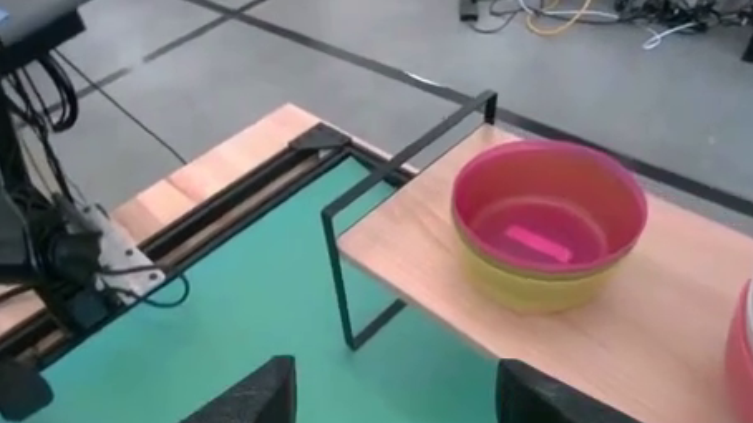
teleop here, will the bowl near [549, 203] fit between the pads at 0.23 meters open? (Y/N)
Y.
How far into the scene is the bowl near [549, 203], counting from the camera? Answer in a sentence.
I'd say 0.39 meters.
